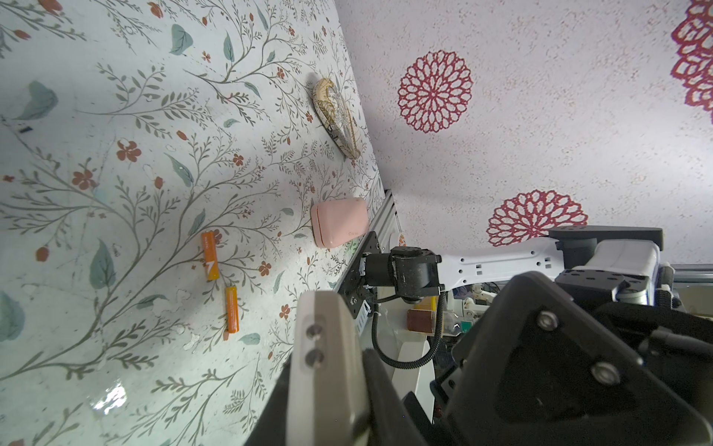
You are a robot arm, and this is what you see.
Query: Give the true size of the patterned pouch located at 330,104 along its longest axis. I need it in cm. No need to be exact. Spell it out.
Result: fifteen centimetres
Query: Tell me if the patterned pouch located at 330,104 is wider than 10 centimetres. (yes/no)
Result: no
Query: From where this photo was taken, how far away is the patterned pouch located at 330,104? I need it in cm. No need to be exact. Spell it out.
Result: forty-three centimetres
